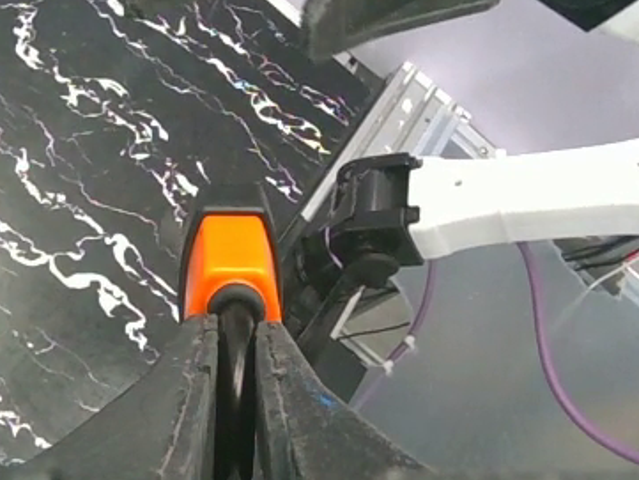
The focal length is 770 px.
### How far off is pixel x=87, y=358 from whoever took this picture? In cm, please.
Depth: 55.8cm.

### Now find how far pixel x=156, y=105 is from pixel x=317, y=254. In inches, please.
Roughly 7.8in.

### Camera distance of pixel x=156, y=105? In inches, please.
26.7in, roughly.

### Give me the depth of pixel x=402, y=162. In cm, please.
Pixel x=402, y=162 sits about 58.8cm away.

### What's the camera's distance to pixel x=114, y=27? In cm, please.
The camera is 68.8cm from pixel x=114, y=27.

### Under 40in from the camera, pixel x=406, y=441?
Yes

